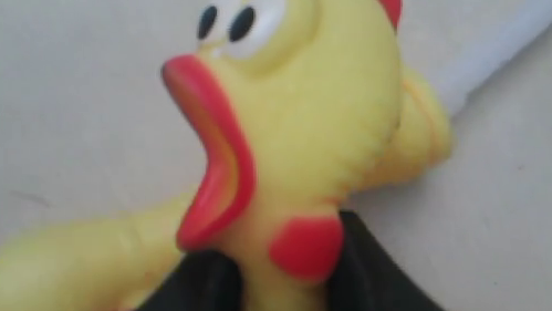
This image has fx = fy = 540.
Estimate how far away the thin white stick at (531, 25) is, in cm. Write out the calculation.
Real span: about 1.3 cm
Opposite edges: (517, 11), (540, 35)
Span in the image = sqrt((540 - 517)^2 + (35 - 11)^2) = 33 px
Distance = focal length * real span / span in the image = 540 * 1.3 / 33 = 21.3 cm
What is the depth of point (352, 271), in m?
0.088
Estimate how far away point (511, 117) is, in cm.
20.2
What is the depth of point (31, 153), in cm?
16.8
